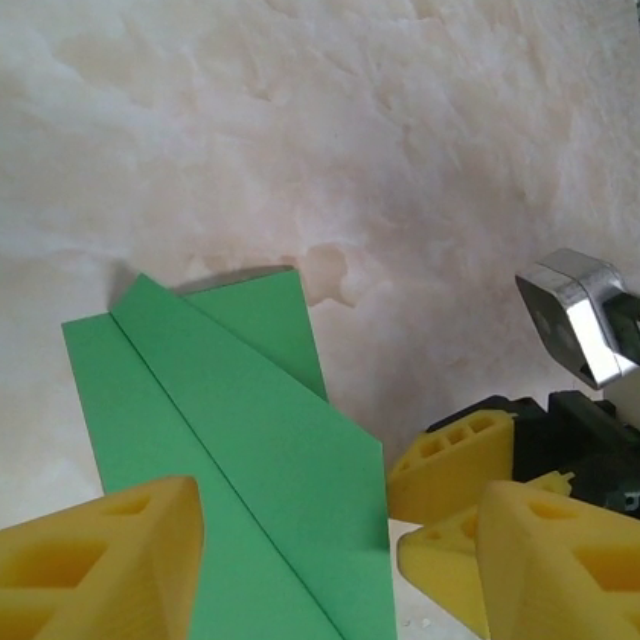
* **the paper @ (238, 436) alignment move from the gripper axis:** left 3.3 cm / down 5.9 cm
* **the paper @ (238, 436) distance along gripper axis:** 8.8 cm
